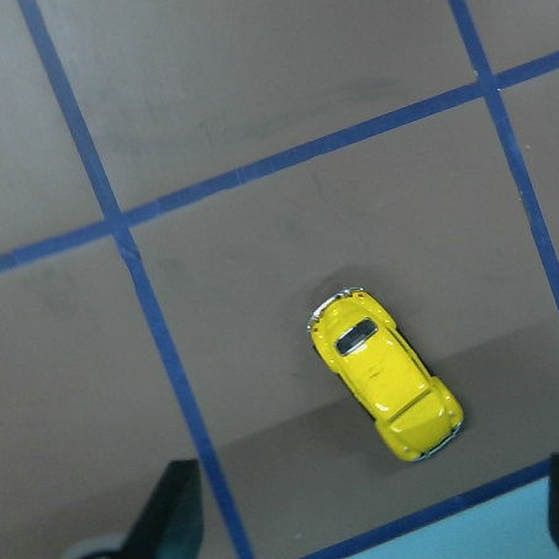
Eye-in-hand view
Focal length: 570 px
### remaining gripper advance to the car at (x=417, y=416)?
166 millimetres

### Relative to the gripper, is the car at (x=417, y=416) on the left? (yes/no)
no

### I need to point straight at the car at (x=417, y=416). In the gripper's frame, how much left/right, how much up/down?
right 39 millimetres, down 49 millimetres

